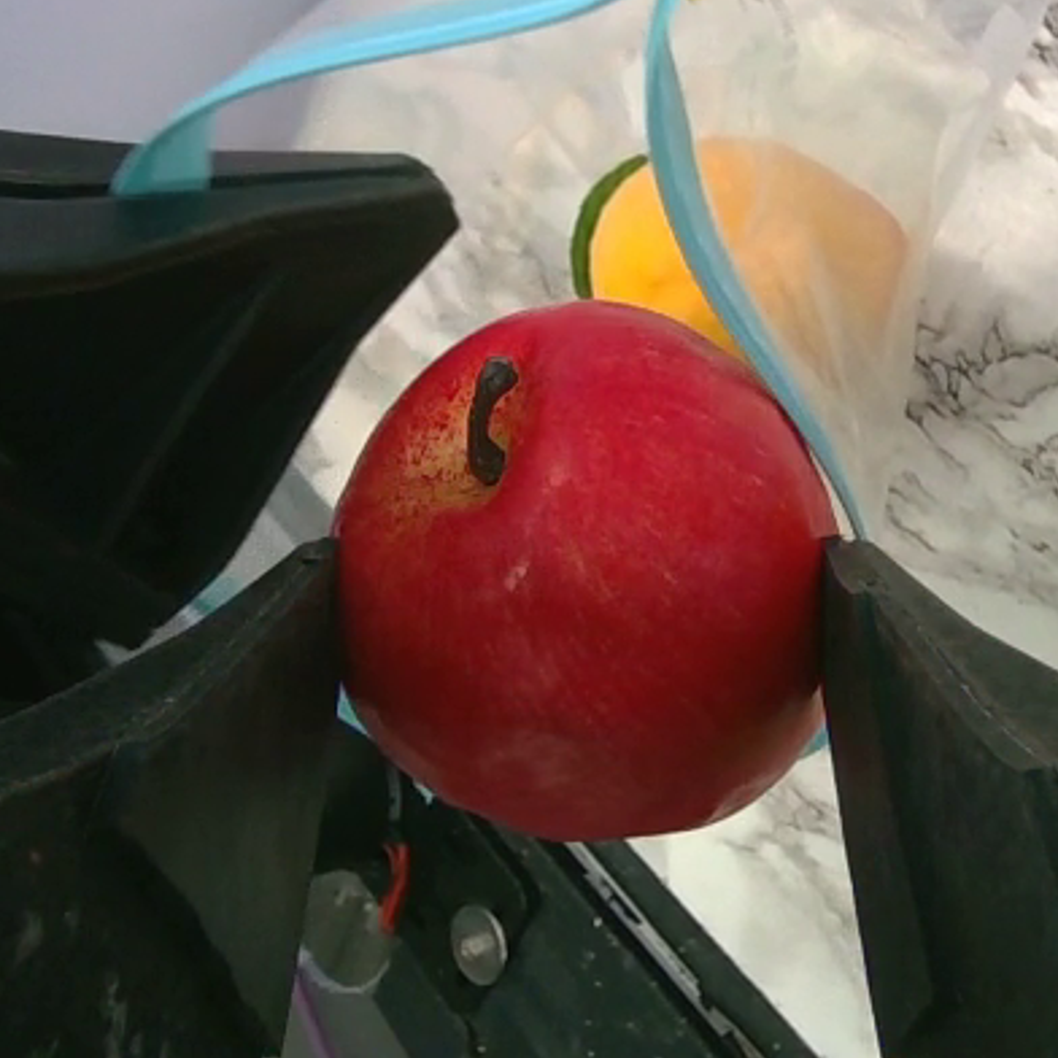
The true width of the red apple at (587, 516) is 0.06 m.
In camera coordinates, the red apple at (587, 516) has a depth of 0.12 m.
